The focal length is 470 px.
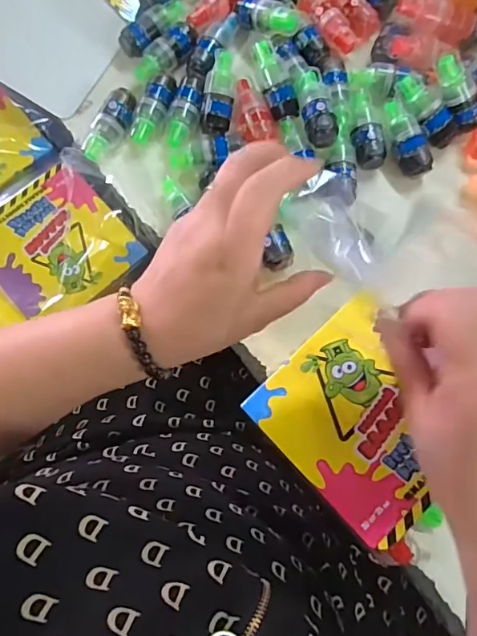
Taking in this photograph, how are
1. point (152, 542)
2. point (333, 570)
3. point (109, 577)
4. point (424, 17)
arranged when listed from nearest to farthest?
1. point (109, 577)
2. point (152, 542)
3. point (333, 570)
4. point (424, 17)

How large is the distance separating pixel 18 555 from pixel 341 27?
20.57 inches

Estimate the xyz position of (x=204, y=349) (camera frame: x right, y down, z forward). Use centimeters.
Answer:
(-2.1, 1.8, 28.0)

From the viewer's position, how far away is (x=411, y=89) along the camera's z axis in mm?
454

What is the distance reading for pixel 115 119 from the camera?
45.3 centimetres

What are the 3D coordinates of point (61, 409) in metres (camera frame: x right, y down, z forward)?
(-0.114, 0.059, 0.305)

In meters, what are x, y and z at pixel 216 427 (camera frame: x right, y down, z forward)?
(-0.022, 0.104, 0.456)

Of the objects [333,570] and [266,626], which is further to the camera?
[333,570]

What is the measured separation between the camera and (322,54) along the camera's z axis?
47.1 cm

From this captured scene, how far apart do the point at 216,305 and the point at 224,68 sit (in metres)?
0.303

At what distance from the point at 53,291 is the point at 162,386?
14.1 cm

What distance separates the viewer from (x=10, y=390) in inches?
11.35

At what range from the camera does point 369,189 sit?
0.465 m

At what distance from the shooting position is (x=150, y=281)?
0.277m

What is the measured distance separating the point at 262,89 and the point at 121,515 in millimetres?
397

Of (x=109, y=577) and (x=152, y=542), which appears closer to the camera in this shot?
(x=109, y=577)

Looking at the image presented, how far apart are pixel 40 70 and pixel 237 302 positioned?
0.378 meters

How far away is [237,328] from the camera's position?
0.915ft

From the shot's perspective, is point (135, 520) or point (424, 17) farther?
point (424, 17)

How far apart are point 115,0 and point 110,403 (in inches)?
16.80

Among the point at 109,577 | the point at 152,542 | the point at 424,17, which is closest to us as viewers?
the point at 109,577

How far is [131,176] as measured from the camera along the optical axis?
0.465 metres

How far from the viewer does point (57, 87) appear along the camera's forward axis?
477 millimetres
